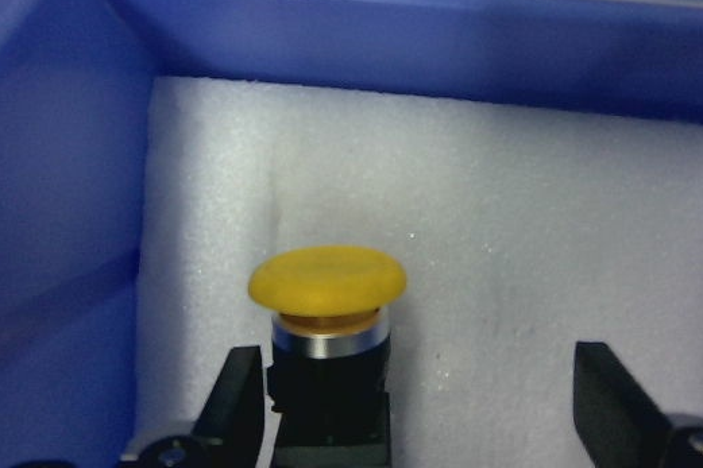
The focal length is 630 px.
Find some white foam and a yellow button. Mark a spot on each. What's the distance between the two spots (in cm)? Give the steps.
White foam: pixel (544, 231), depth ≈ 17.9 cm
Yellow button: pixel (325, 279), depth ≈ 14.4 cm
Difference in the image plane ≈ 6.1 cm
Depth difference = 17.9 - 14.4 = 3.5 cm
Total distance = √(difference in the image plane² + depth difference²) = √(6.1² + 3.5²) = 7.0 cm
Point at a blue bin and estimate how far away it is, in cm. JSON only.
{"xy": [620, 15], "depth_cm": 14.4}
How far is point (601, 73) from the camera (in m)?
0.165
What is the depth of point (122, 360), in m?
0.178
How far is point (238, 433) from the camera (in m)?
0.124
